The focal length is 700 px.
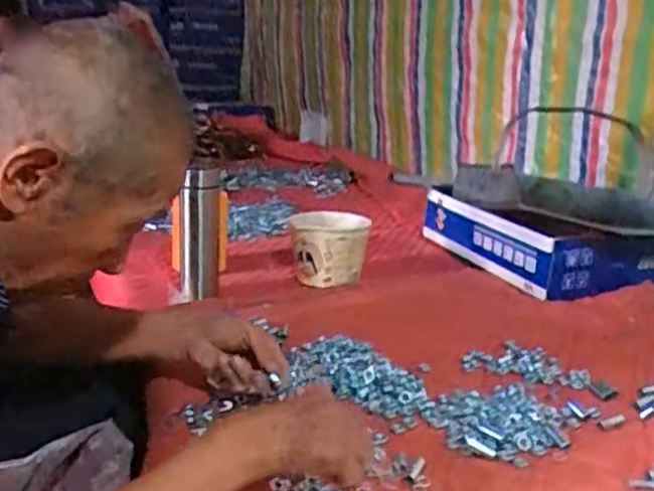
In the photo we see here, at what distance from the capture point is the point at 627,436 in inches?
31.94

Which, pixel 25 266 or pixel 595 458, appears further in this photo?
pixel 595 458

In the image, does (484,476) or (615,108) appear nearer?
(484,476)

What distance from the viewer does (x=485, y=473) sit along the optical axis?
736 mm

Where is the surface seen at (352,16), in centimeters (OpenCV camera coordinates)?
(10.0, -89.3, 272.2)

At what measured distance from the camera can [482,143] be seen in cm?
187.2

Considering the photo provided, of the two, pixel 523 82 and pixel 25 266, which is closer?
pixel 25 266

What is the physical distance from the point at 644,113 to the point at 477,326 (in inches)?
21.04

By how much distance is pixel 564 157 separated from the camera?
153.5cm

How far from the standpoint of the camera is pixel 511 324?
114.7 centimetres

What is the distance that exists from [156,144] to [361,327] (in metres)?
0.63

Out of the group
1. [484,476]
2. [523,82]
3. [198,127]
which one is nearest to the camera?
[484,476]

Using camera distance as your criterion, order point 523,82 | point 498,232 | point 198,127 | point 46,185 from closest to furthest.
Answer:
point 46,185 → point 498,232 → point 523,82 → point 198,127

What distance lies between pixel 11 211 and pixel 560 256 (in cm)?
87.7

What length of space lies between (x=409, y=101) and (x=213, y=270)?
3.629 ft

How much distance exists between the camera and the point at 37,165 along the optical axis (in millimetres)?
547

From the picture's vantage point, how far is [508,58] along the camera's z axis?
1.64m

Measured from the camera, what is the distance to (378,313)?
45.61 inches

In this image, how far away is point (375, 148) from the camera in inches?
99.21

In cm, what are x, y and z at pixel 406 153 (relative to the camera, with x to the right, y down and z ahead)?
(25.9, -29.8, 225.4)

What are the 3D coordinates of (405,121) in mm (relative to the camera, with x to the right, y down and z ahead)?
(253, -397, 2230)

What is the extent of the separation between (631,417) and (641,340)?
0.25m

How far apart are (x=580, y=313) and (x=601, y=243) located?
129 millimetres
